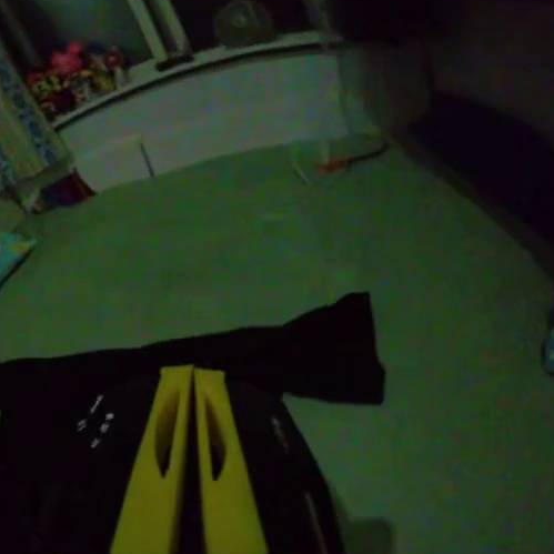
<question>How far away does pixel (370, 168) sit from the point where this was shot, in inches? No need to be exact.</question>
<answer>~46 in</answer>
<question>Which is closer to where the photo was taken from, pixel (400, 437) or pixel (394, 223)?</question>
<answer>Pixel (400, 437)</answer>
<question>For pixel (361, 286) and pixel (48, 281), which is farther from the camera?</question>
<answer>Pixel (48, 281)</answer>
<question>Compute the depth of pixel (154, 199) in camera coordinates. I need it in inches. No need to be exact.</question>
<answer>~50 in</answer>
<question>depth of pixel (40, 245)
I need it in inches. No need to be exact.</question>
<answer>~48 in</answer>
